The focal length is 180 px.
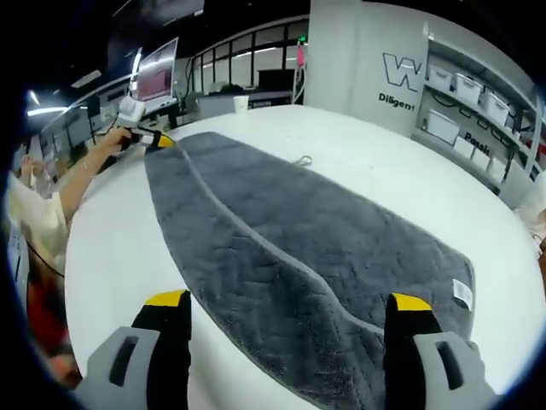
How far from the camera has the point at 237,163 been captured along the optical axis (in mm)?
312

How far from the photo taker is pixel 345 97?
2030mm

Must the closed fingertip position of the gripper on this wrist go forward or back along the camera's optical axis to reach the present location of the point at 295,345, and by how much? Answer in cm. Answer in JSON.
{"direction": "back", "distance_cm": 2.1}

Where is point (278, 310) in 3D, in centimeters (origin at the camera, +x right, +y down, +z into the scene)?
(-0.3, 7.6, 12.7)

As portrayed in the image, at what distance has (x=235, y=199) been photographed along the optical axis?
23.2cm

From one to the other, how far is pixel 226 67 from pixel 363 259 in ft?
18.963

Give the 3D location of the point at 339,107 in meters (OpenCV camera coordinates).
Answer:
(0.813, -1.496, 2.151)

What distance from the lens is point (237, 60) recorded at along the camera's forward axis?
337.3 centimetres

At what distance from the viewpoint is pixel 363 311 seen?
0.126 m

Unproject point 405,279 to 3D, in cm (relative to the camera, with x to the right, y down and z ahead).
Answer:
(12.7, 6.9, 14.5)

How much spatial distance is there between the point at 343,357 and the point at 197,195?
25.4cm

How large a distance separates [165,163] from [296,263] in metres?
0.346

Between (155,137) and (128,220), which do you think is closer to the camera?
(128,220)

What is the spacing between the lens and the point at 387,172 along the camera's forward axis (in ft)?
1.097

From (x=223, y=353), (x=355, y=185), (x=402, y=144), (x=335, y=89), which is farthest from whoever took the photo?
(x=335, y=89)

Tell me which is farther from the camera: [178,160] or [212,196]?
[178,160]

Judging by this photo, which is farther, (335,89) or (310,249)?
(335,89)

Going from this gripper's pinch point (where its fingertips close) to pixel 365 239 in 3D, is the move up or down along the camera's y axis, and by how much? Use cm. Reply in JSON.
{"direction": "up", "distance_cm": 2.5}

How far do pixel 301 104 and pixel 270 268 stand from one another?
2864 mm

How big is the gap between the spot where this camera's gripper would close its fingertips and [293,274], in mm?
19

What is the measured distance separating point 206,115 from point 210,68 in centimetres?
388.4

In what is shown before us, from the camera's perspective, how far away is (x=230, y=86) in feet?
7.150

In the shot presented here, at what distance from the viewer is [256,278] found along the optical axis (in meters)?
0.149

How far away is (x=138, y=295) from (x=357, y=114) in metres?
2.710

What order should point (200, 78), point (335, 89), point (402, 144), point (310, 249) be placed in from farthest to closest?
point (200, 78), point (335, 89), point (402, 144), point (310, 249)

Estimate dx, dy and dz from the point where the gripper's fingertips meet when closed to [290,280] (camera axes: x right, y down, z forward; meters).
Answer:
(-0.005, 0.001, 0.015)

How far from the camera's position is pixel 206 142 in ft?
1.330
